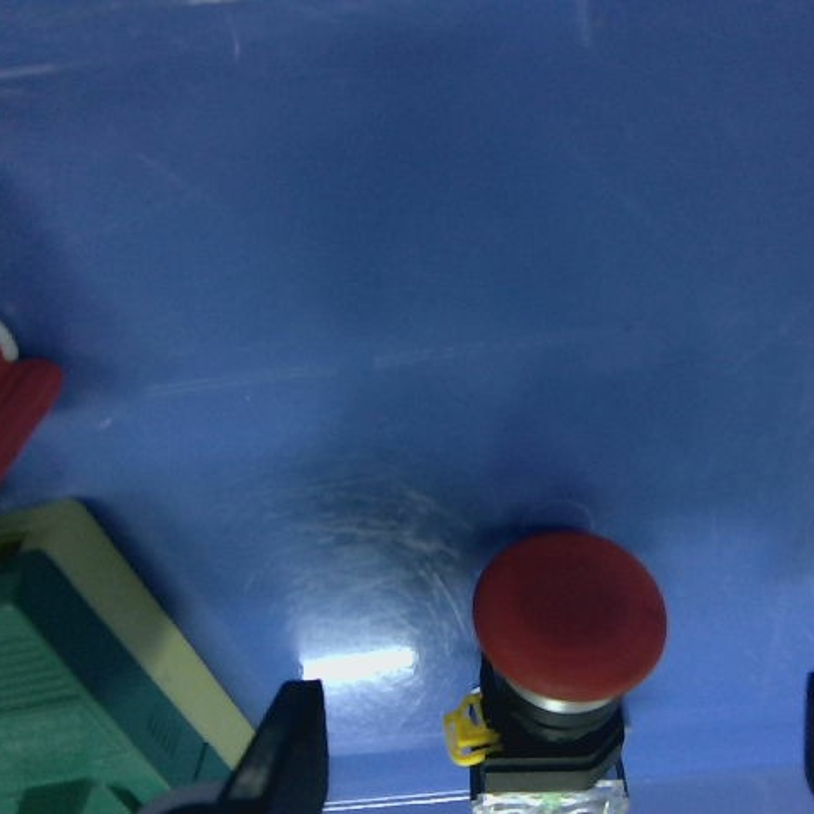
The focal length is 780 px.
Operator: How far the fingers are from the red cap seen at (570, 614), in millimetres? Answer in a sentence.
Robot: The Euclidean distance from the gripper fingertips to the red cap seen at (570, 614) is 25 millimetres.
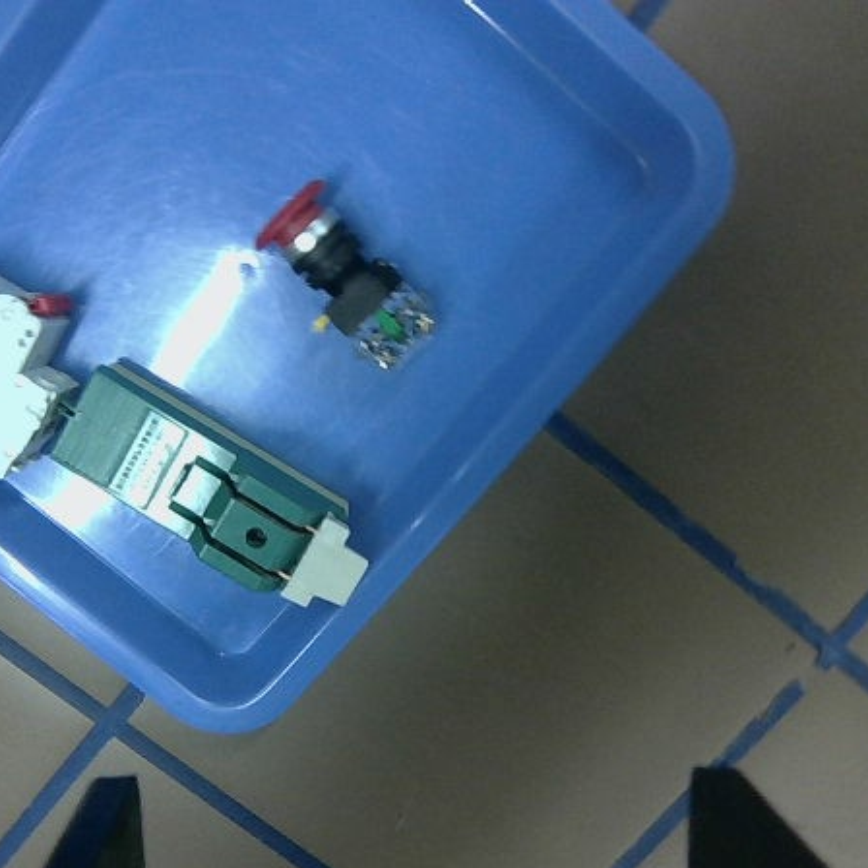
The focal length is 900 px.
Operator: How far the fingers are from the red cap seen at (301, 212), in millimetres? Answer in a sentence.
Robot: The Euclidean distance from the gripper fingertips to the red cap seen at (301, 212) is 233 millimetres.
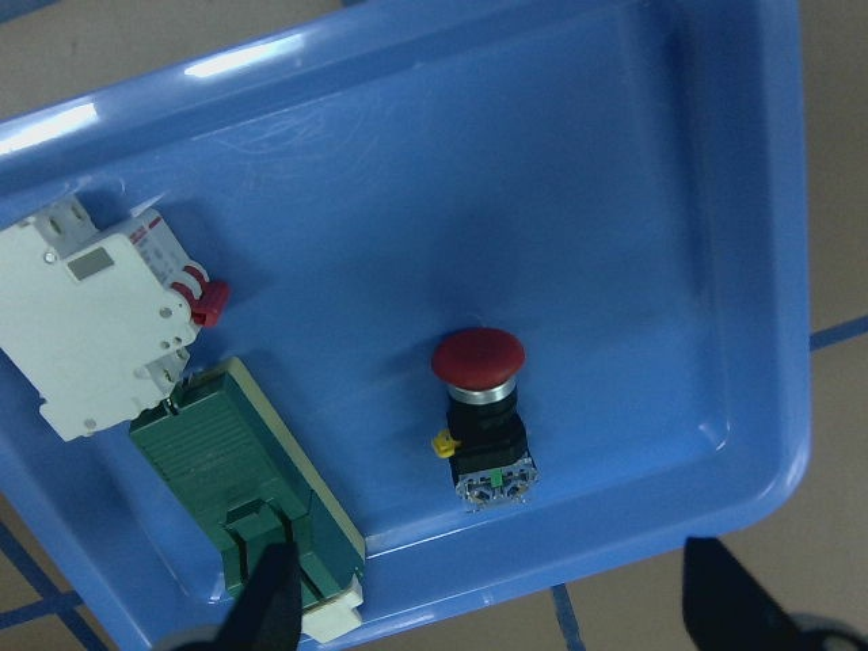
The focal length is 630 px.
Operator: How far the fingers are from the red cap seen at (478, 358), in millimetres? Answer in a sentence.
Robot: The Euclidean distance from the gripper fingertips to the red cap seen at (478, 358) is 89 millimetres.
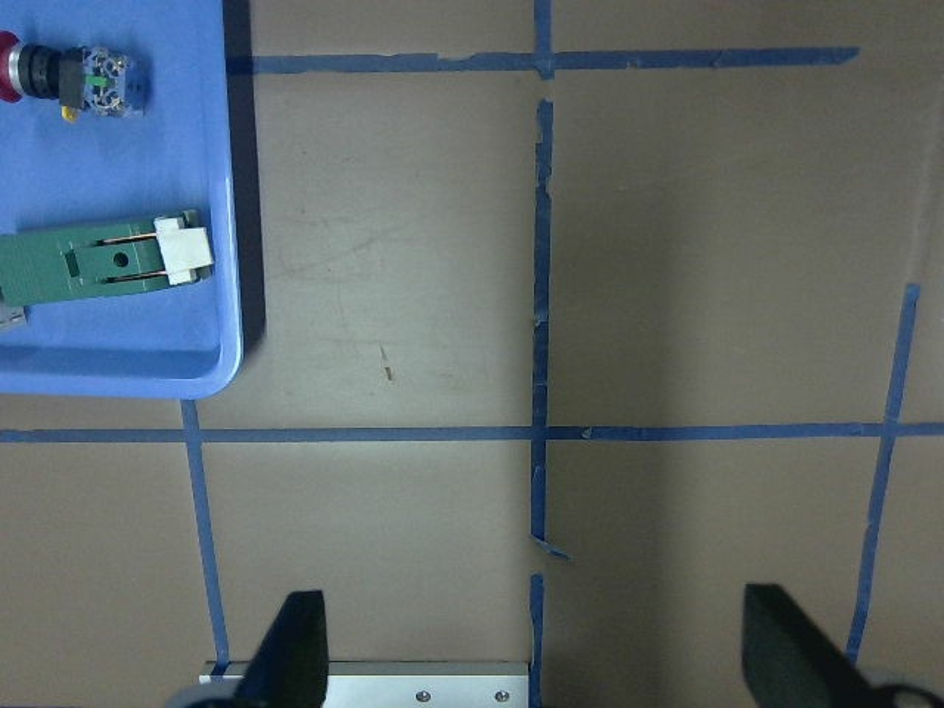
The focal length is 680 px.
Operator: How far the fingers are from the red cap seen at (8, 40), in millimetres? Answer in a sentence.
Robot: The Euclidean distance from the gripper fingertips to the red cap seen at (8, 40) is 431 millimetres.
